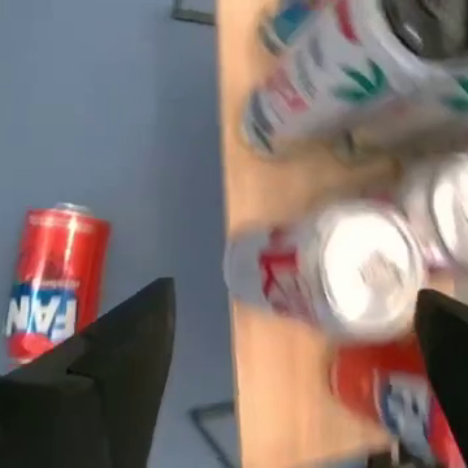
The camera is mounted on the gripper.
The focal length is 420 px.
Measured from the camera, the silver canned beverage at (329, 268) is 16.8 centimetres away.
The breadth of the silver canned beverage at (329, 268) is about 5.2 centimetres.
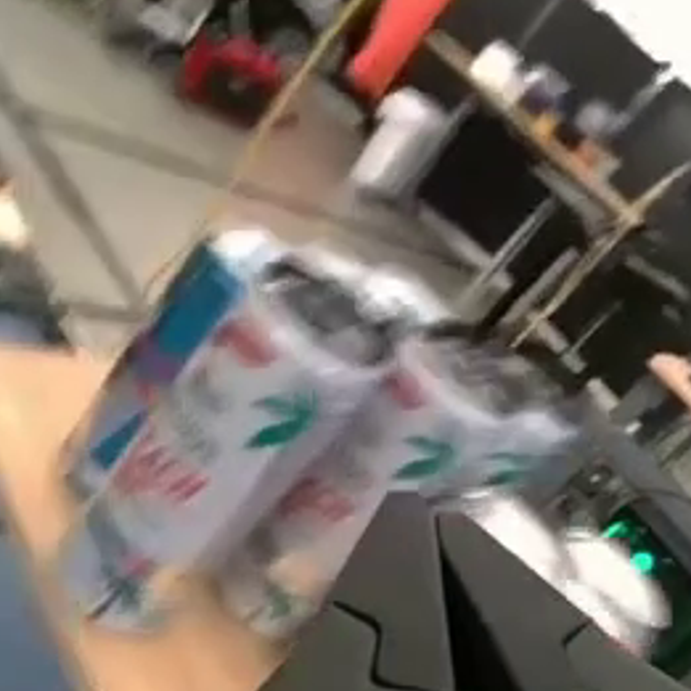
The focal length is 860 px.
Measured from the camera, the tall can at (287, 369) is 28.4 centimetres away.
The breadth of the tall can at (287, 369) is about 5.7 centimetres.
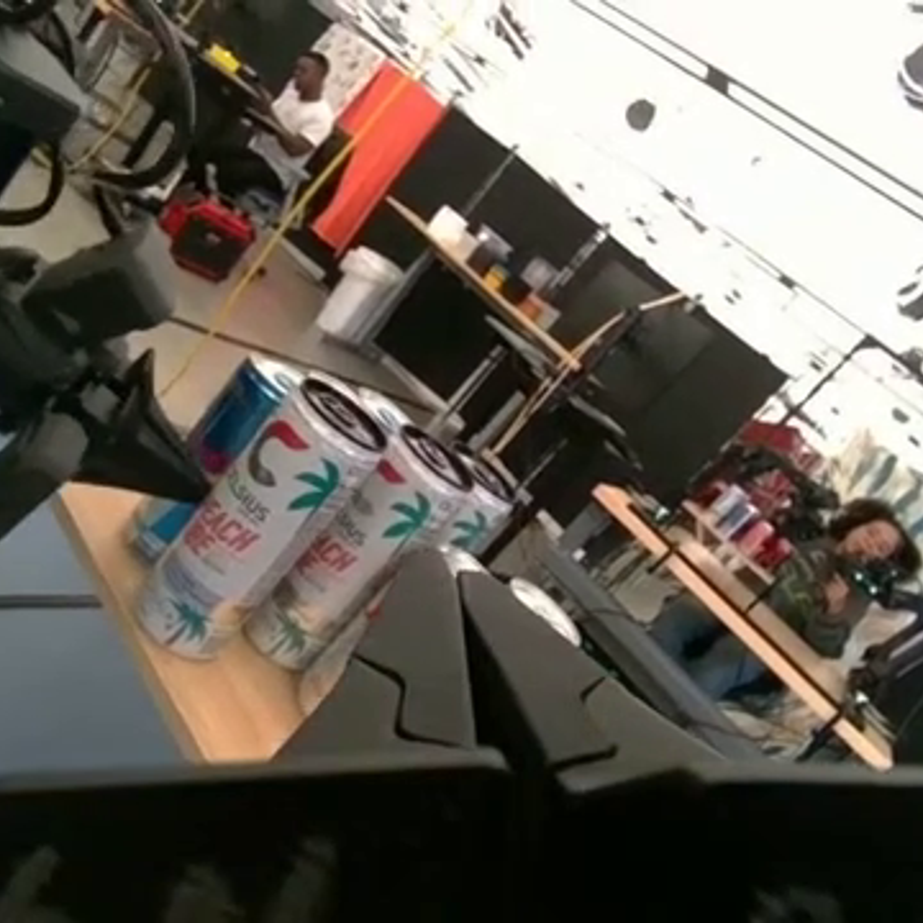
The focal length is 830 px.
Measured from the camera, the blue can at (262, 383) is 46.1 centimetres away.
